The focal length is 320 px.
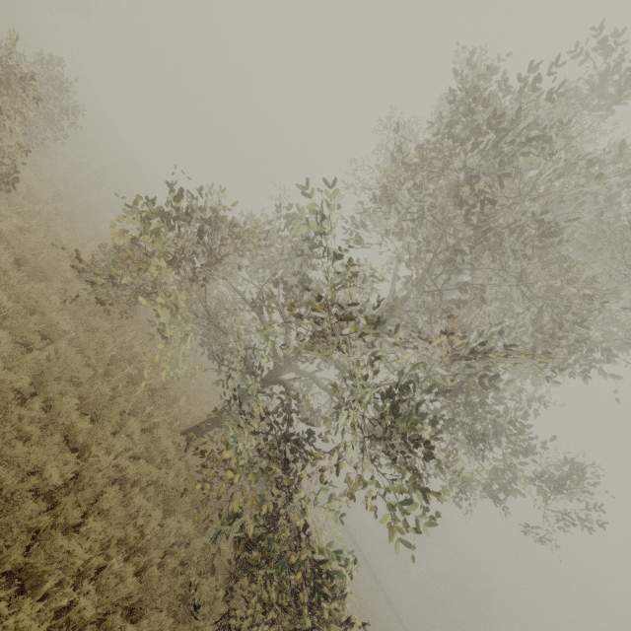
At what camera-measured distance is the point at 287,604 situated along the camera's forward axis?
584 cm

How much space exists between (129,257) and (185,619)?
7.81m

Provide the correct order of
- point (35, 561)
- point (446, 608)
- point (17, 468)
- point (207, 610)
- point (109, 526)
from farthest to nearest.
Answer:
point (446, 608) > point (207, 610) > point (109, 526) > point (17, 468) > point (35, 561)

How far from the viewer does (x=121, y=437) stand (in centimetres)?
770

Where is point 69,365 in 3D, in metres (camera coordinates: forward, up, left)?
(7.61, -1.20, 5.93)

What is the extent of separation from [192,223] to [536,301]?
8.86 m

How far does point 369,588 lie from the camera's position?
92.8ft

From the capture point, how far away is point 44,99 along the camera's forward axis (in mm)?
12211

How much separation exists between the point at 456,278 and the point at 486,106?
7.43m

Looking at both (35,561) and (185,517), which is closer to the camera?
(35,561)

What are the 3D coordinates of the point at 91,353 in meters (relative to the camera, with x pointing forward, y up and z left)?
(8.58, -1.03, 6.10)

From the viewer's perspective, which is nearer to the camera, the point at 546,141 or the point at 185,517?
the point at 546,141

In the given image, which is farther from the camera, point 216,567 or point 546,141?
point 216,567

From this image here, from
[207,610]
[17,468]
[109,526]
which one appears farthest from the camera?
[207,610]

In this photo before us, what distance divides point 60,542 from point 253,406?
374cm

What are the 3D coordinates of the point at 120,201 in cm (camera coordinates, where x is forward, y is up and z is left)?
(2158, 779, 1332)

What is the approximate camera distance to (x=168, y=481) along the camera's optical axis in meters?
9.13

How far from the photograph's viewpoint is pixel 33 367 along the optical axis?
22.4ft

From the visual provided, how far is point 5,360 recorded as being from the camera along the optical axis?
611cm

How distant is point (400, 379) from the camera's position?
6.37 meters

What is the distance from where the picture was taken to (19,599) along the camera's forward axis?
410 cm
